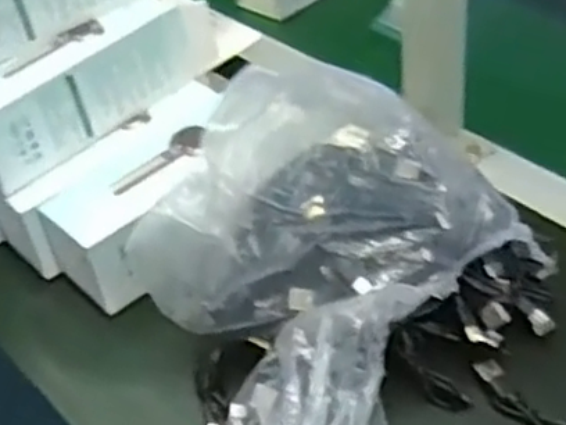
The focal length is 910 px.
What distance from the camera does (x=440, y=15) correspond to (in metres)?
0.605

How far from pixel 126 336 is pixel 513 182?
27.4 centimetres

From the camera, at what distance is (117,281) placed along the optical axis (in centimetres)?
55.7

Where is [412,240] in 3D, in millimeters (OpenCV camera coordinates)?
(68, 15, 482)

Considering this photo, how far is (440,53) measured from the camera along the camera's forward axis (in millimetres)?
625

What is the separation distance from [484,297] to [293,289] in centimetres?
10.3

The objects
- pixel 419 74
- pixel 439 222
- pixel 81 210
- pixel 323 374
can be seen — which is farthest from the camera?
pixel 419 74

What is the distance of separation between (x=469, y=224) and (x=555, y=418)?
108 millimetres

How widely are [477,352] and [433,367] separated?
0.089 ft

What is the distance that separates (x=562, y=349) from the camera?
0.500 m

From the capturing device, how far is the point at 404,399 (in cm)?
48.9

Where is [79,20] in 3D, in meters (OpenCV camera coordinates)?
(-0.138, -0.131, 0.619)

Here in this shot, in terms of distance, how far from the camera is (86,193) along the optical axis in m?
0.575

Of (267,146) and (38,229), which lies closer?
(267,146)

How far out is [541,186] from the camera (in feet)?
2.019

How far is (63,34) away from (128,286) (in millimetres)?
181

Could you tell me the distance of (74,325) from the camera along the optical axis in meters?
0.577

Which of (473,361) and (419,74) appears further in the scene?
(419,74)

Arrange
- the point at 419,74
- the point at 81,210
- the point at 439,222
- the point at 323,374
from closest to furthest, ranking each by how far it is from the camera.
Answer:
the point at 323,374
the point at 439,222
the point at 81,210
the point at 419,74

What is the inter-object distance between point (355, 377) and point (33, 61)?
0.310 meters

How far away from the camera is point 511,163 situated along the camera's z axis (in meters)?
0.633

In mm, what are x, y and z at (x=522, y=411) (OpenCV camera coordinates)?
(124, 103, 476)
